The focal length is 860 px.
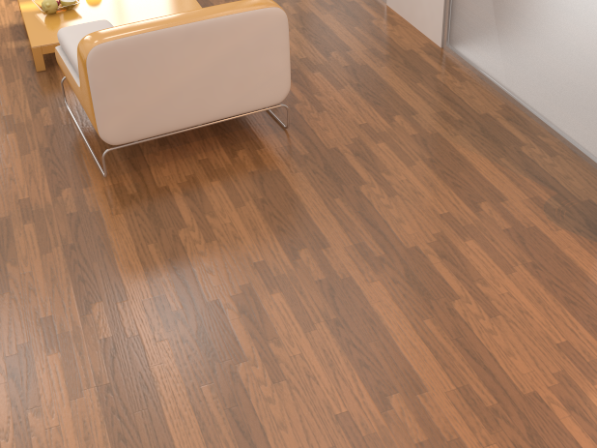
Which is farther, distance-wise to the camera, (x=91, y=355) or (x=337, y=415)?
(x=91, y=355)

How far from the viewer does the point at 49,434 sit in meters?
2.65

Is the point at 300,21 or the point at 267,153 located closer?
the point at 267,153

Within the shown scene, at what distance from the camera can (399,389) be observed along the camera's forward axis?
9.05ft

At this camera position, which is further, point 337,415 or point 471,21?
point 471,21

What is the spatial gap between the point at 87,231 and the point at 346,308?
114 cm

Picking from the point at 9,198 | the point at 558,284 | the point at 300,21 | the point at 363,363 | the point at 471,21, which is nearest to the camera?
the point at 363,363

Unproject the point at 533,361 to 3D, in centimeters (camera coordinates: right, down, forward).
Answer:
(77, 45, 284)

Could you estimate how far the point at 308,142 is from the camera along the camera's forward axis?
157 inches

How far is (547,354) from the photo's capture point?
9.39 feet

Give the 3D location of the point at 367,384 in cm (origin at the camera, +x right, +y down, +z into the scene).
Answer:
(22, 51, 278)

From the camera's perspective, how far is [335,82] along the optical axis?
4.47 metres

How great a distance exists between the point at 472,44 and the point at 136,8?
1973 millimetres

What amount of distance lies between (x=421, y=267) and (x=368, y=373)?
0.58 m

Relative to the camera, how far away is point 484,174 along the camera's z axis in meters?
3.73

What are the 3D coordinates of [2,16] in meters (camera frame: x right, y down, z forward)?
(-1.88, -1.31, 5.34)

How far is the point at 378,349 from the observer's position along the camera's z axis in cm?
290

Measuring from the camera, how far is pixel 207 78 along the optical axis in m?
3.70

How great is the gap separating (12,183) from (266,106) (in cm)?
118

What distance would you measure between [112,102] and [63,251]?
66 centimetres

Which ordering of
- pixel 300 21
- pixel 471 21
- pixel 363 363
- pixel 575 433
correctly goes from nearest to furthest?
pixel 575 433
pixel 363 363
pixel 471 21
pixel 300 21

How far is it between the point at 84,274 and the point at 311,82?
1.77 m

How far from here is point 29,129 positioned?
13.7ft
